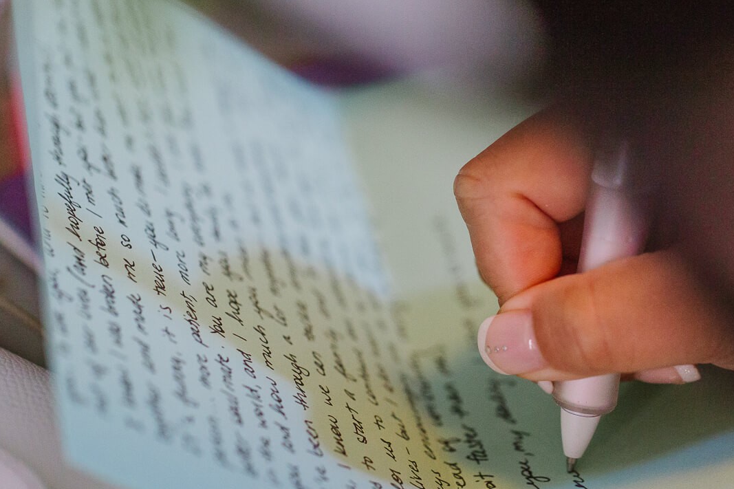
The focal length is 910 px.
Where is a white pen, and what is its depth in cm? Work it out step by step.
Location: (602, 247)
Edges: (571, 470), (623, 142)
Size in pixels = √((623 - 571)² + (470 - 142)²) = 332 px
Actual size ≈ 6.0 cm
Depth = focal length × actual size / size in pixels = 910 × 6.0 / 332 = 16.4 cm
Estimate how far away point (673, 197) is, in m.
0.164
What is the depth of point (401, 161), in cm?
23.0
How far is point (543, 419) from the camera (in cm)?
17.7
